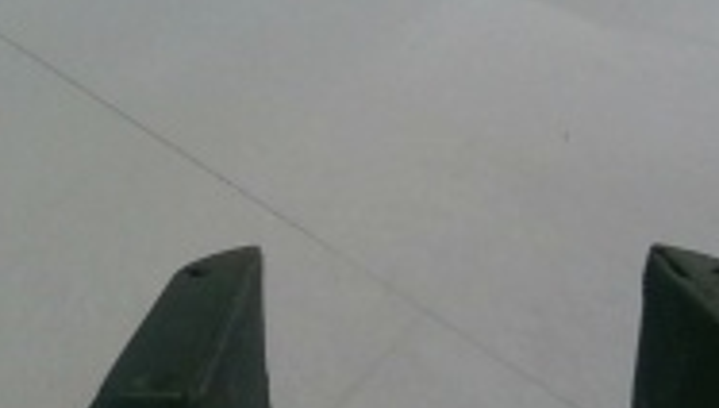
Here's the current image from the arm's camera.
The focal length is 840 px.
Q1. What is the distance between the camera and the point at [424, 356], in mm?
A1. The point at [424, 356] sits about 175 mm away.

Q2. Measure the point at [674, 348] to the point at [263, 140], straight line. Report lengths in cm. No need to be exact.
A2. It comes to 15 cm.

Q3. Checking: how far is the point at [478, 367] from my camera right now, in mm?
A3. 171 mm.

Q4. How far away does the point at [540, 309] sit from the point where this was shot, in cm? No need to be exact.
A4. About 18 cm from the camera.

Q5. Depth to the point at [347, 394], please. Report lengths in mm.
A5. 172 mm from the camera.

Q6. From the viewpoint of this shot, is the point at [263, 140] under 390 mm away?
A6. yes

